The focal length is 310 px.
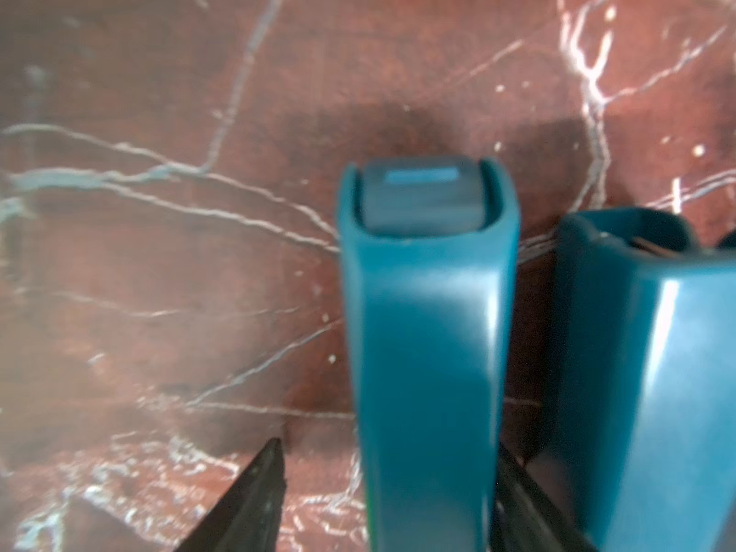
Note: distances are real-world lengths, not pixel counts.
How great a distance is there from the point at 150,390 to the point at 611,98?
0.140m

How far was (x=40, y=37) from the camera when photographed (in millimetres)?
67

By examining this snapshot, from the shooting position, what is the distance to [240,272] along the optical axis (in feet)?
0.268

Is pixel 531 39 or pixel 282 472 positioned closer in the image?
pixel 531 39

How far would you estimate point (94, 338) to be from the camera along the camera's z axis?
92 mm

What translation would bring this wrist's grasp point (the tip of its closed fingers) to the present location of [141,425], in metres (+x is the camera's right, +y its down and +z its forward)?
(-0.077, -0.005, 0.007)

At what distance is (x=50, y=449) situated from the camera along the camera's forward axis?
4.27 inches

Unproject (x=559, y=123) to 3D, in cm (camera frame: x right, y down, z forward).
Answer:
(4.1, -3.1, 6.5)

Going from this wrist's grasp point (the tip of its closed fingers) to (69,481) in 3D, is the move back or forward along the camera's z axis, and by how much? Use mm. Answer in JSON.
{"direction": "forward", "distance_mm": 18}

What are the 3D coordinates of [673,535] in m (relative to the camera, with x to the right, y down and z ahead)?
(0.063, 0.050, 0.061)

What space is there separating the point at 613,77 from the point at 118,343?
0.453ft

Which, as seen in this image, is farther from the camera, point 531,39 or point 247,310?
point 247,310

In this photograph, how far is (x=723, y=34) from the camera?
0.188ft

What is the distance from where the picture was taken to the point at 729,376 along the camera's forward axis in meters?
0.048

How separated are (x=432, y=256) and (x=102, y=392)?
112mm

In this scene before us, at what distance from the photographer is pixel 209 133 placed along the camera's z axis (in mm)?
71

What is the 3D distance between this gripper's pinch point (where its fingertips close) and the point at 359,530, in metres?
0.042

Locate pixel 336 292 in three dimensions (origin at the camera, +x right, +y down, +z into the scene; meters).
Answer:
(-0.008, 0.004, 0.082)

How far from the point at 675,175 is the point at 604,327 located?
0.041 m

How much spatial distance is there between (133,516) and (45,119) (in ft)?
0.413

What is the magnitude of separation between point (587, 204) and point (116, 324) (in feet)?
0.415

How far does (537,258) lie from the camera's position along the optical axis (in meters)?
0.075

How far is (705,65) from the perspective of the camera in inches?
2.33

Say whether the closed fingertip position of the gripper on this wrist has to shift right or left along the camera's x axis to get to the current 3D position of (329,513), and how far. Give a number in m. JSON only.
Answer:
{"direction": "left", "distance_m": 0.018}

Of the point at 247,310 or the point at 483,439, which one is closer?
the point at 483,439
